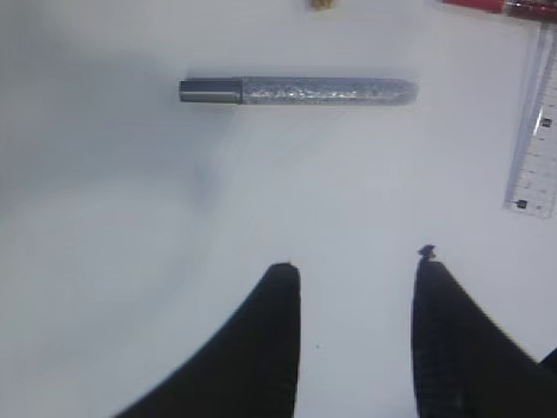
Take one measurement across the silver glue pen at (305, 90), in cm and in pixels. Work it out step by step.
True size ≈ 12.9 cm
Edge pixels: (180, 89), (417, 92)
Size in the image = sqrt((417 - 180)^2 + (92 - 89)^2) = 237 px
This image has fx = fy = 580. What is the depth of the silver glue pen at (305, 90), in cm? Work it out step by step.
Depth = focal length * true size / size in the image = 580 * 12.9 / 237 = 31.6 cm
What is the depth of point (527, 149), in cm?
34.2
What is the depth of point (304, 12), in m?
0.326
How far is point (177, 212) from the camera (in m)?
0.326
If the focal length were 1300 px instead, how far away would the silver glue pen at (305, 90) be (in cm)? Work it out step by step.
Depth = focal length * true size / size in the image = 1300 * 12.9 / 237 = 70.8 cm
